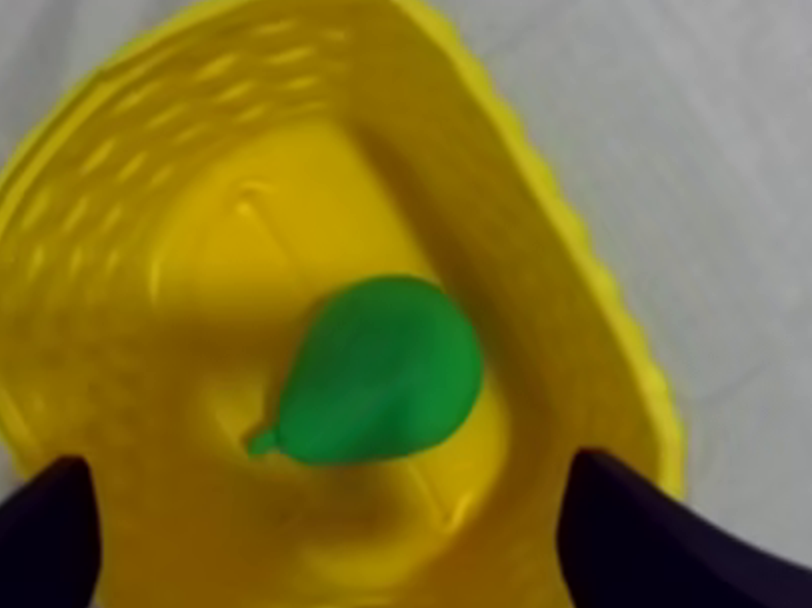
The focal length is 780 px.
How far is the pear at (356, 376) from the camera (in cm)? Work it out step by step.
Real span ≈ 6.2 cm
Endpoints: (301, 349), (458, 427)
Span in the image = √((458 - 301)² + (427 - 349)²) = 175 px
Depth = focal length × real span / span in the image = 780 × 6.2 / 175 = 27.6 cm
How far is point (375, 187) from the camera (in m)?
0.330
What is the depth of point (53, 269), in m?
0.292
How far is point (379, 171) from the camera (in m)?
0.328
